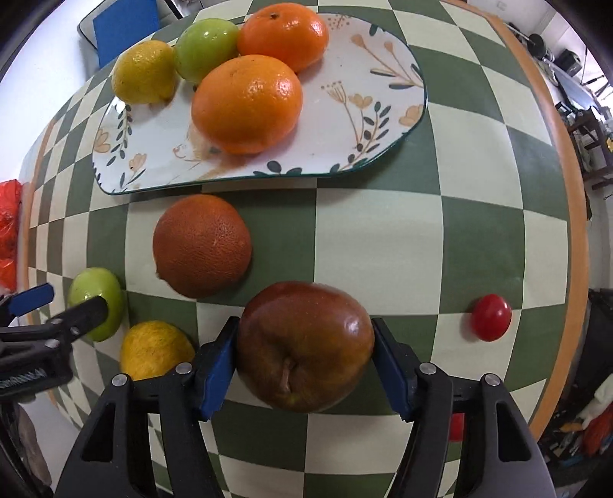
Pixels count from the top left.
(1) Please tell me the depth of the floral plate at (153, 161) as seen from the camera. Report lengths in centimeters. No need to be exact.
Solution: about 15 centimetres
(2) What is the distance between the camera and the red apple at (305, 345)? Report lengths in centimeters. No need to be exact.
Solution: about 9 centimetres
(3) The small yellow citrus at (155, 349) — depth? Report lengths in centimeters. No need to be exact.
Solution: about 11 centimetres
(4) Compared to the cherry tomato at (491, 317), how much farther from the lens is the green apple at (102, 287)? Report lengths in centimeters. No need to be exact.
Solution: about 2 centimetres
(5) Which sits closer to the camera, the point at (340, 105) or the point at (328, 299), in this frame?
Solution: the point at (328, 299)
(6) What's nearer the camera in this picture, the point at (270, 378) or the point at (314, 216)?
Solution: the point at (270, 378)
